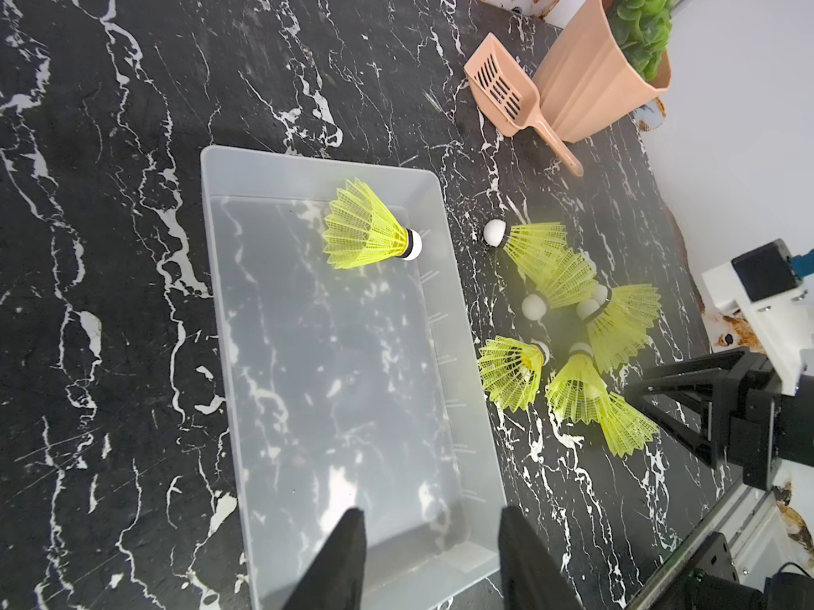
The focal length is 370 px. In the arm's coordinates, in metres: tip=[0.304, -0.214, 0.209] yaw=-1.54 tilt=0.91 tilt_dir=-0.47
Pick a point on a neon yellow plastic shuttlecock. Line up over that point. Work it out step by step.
Neon yellow plastic shuttlecock: pixel (364, 233)
Spot straight below the gripper: (285, 472)
Offset right in the image ≈ 0.032 m
Offset up in the image ≈ 0.161 m
Image right, in the arm's axes = (cos(yaw), sin(yaw)) = (cos(-1.54), sin(-1.54)) = (0.031, -1.000)
Image up, in the arm's axes = (-sin(yaw), cos(yaw)) = (1.000, 0.031)
Move = offset right × image right + offset up × image up = 0.032 × (0.031, -1.000) + 0.161 × (1.000, 0.031) = (0.162, -0.027) m
New position = tip + move = (0.304, -0.214) + (0.162, -0.027) = (0.466, -0.241) m
Distance to move = √(0.162² + (-0.027)²) = 0.164 m
Already lined up (within 0.02 m)? 0.164 ≥ 0.02, so no
